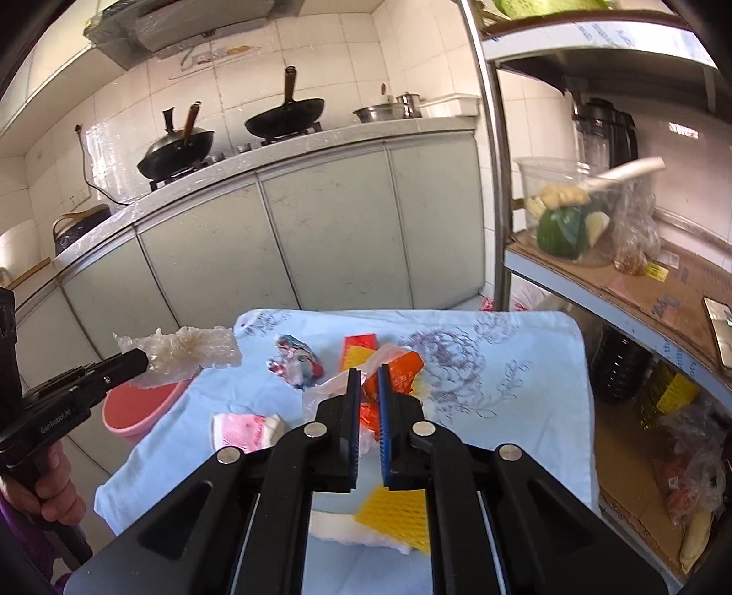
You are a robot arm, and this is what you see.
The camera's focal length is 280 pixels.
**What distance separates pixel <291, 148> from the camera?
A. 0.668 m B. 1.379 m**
A

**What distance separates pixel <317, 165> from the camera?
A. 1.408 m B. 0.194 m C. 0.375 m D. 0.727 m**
D

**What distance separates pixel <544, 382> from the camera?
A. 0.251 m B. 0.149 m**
A

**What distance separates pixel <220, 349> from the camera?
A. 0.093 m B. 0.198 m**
B

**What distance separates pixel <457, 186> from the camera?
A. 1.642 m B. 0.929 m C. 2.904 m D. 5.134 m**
B

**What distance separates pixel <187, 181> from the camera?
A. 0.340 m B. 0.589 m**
B

